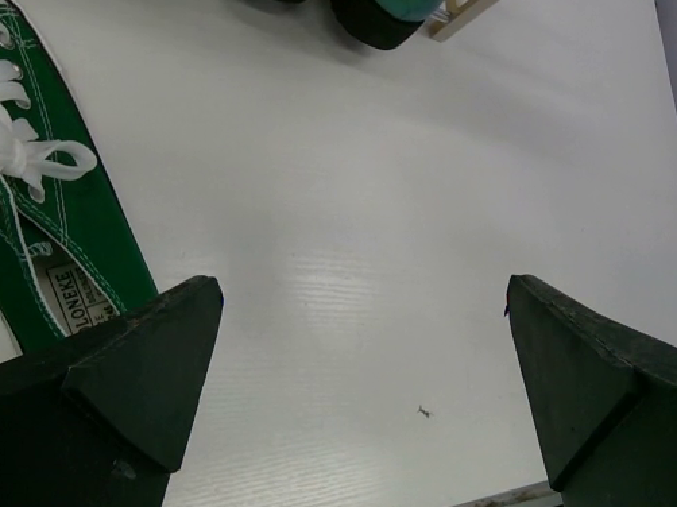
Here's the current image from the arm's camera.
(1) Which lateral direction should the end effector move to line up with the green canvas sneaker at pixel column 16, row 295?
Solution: left
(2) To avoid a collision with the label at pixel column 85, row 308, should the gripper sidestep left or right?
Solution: right
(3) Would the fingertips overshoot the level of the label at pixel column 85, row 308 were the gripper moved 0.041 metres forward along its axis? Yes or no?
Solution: no
